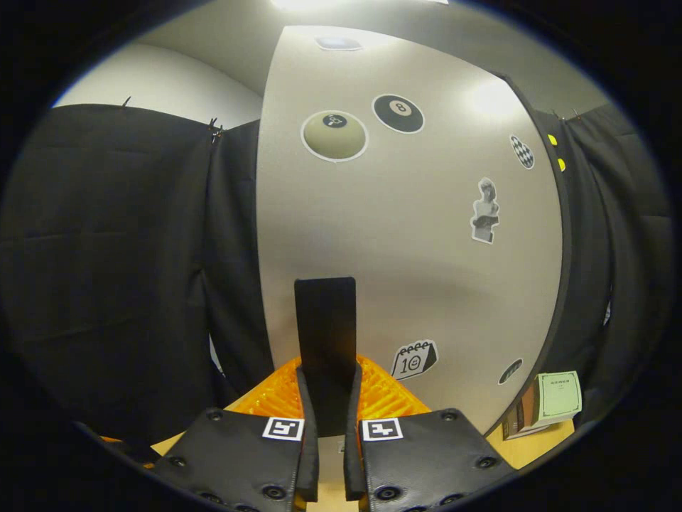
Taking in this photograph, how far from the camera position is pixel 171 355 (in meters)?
0.47

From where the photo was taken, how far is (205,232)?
669 mm

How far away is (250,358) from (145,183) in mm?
728

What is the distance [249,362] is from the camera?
62.3 centimetres

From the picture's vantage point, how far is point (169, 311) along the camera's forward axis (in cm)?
50.4

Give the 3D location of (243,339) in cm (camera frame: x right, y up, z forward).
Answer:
(-31.0, -30.2, 63.4)

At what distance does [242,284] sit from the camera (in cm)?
64.9

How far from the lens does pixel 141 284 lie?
43.7cm

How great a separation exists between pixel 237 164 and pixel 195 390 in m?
0.94

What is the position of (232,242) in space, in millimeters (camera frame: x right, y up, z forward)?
(-345, 49, 668)

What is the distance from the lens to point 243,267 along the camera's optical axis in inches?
25.84

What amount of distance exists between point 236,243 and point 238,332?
1.062 feet

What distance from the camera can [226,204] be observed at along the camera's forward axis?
2.287 ft

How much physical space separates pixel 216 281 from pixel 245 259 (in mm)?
131

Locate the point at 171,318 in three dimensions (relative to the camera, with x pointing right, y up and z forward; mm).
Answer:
(-492, -205, 505)

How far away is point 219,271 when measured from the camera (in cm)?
64.8
